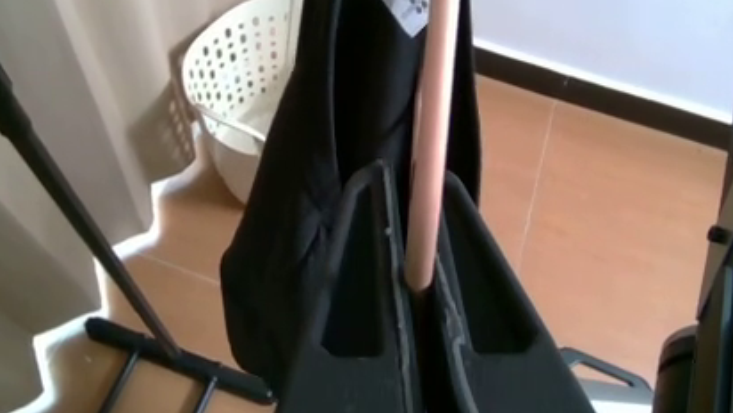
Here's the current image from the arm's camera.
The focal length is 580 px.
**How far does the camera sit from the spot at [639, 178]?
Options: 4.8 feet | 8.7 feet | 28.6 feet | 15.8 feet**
4.8 feet

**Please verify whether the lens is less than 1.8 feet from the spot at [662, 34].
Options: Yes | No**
No

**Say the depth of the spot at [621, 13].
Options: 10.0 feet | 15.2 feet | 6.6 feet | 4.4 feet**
4.4 feet

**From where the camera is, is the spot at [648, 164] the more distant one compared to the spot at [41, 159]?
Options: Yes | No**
Yes

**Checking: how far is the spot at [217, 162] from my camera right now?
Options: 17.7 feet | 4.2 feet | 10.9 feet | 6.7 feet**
4.2 feet

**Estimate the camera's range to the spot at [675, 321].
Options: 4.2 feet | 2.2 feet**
4.2 feet

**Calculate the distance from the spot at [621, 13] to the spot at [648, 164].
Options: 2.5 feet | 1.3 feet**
1.3 feet

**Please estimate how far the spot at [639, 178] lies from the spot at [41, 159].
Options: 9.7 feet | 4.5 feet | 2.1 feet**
4.5 feet

